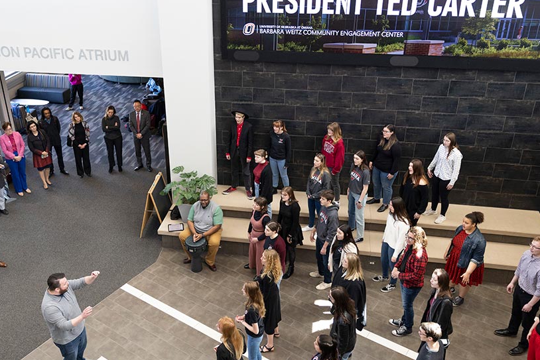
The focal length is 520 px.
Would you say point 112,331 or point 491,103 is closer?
point 112,331

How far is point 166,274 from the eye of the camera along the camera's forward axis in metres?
7.57

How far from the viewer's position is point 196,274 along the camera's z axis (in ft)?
25.0

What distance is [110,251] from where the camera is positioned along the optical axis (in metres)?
8.06

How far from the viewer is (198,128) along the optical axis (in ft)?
27.4

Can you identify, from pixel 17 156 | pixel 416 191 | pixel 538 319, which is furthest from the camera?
pixel 17 156

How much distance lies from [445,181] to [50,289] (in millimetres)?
5602

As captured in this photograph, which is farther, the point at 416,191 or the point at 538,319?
the point at 416,191

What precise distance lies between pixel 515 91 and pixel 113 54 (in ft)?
20.4

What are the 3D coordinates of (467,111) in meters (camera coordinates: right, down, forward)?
(2.93, -1.03, 7.97)

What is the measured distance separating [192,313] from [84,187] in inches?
170

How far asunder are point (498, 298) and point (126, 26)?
682 centimetres

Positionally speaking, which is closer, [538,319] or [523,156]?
[538,319]

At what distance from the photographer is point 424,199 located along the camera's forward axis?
7454 millimetres

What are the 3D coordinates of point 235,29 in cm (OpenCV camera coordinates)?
(-52, -230, 785)

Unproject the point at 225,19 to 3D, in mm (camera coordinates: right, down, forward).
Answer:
(-682, -2440, 7786)

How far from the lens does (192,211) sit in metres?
7.61

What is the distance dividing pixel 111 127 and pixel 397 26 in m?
5.62

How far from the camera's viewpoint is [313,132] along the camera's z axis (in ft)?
27.8

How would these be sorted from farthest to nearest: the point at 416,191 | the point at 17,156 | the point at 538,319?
the point at 17,156
the point at 416,191
the point at 538,319

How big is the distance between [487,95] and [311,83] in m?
2.57

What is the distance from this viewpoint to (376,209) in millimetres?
8470

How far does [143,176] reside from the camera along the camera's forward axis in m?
10.4
